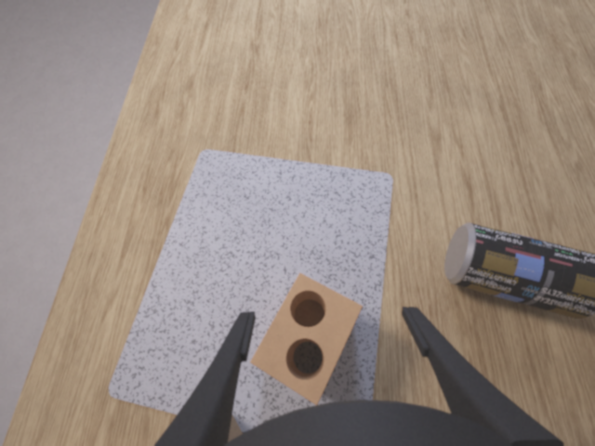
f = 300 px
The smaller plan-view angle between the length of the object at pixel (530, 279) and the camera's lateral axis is 18°.
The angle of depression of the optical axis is 66°.
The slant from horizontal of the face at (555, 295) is 52°.
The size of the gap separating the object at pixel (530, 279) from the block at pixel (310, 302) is 10 cm.
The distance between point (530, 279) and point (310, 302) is 20 cm.
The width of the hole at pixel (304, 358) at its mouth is 3 cm.
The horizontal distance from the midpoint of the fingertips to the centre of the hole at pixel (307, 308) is 2 cm.
